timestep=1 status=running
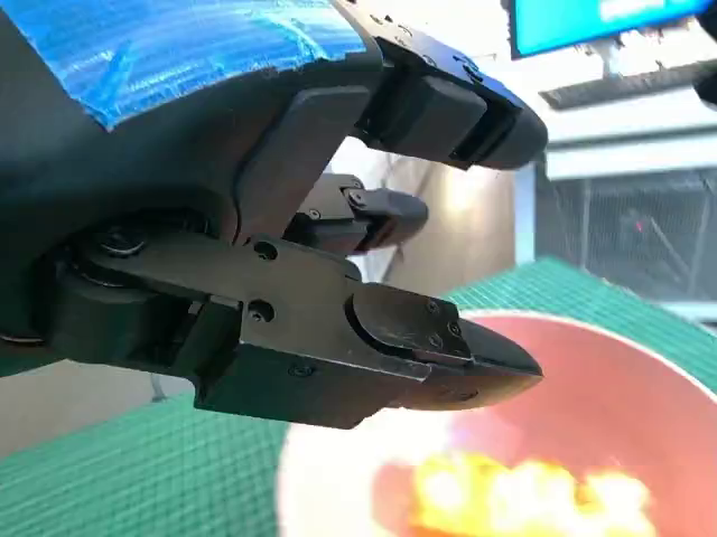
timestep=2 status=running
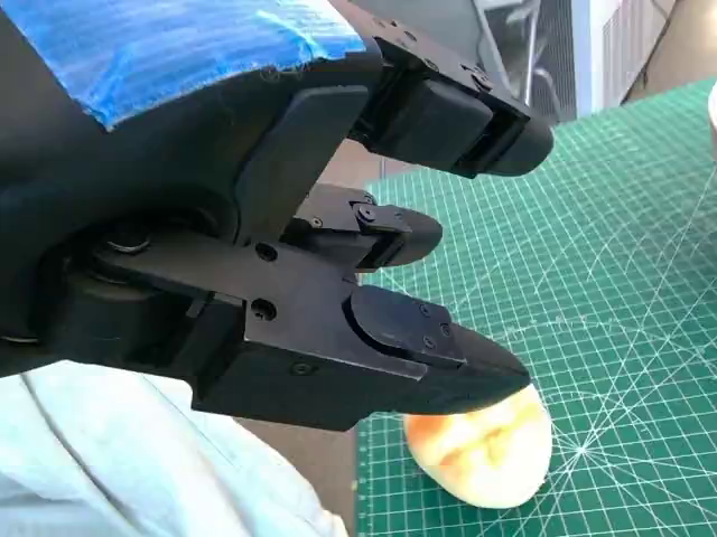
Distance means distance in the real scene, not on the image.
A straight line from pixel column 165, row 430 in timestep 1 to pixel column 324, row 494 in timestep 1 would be 0.22 m long.
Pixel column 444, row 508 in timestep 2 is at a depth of 0.22 m.
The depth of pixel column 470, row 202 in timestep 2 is 0.40 m.
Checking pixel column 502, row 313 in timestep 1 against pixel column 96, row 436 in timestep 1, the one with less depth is pixel column 502, row 313 in timestep 1.
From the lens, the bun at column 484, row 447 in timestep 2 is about 0.18 m away.
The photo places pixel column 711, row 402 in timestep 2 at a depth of 0.22 m.
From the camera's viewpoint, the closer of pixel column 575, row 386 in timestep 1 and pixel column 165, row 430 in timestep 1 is pixel column 575, row 386 in timestep 1.
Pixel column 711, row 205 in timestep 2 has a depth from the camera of 0.30 m.
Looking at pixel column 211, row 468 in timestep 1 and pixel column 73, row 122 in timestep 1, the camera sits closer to pixel column 73, row 122 in timestep 1.
